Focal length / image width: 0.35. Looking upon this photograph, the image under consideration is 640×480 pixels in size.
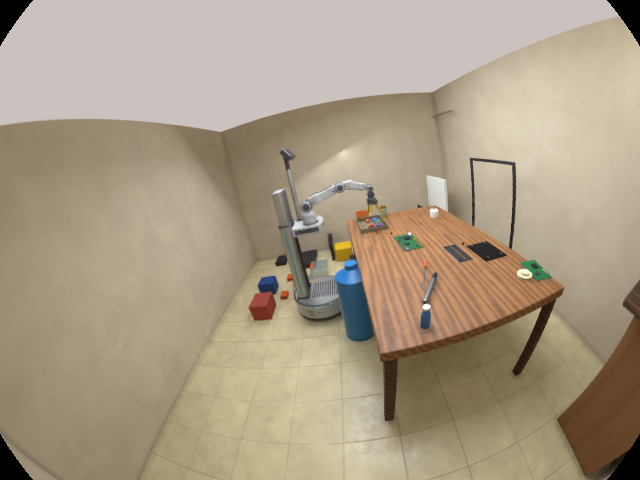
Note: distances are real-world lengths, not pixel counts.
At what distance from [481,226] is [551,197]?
1.36 metres

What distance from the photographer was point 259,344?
200.2 cm

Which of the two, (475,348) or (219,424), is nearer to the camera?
(219,424)

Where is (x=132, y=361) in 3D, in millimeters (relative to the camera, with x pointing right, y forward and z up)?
(-1389, 1085, -900)

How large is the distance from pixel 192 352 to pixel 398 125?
4.07 metres

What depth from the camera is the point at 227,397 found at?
1413 millimetres

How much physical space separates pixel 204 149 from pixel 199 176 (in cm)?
47.8

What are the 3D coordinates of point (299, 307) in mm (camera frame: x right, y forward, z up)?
(-206, 2189, -677)

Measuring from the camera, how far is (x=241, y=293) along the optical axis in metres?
3.03

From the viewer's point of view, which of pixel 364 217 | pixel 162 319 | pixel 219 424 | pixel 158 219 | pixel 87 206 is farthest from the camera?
pixel 364 217

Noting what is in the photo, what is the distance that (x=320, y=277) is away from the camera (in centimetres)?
254.2

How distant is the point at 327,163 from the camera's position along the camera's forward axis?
3376 mm

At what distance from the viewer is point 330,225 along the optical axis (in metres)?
3.73

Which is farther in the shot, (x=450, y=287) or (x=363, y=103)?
(x=363, y=103)

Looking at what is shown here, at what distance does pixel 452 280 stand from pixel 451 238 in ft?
1.96

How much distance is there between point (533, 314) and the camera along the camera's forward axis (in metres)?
1.35

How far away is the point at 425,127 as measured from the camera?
10.093 feet

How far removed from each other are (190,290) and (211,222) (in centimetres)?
100.9

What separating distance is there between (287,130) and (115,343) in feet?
11.20

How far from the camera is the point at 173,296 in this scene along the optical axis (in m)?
1.77

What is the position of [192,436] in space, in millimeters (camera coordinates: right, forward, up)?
(-950, 1029, -1465)

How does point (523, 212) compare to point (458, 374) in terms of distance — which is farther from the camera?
point (523, 212)

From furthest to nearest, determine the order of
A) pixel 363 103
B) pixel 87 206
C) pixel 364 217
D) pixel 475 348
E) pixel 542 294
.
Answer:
pixel 363 103
pixel 364 217
pixel 475 348
pixel 87 206
pixel 542 294
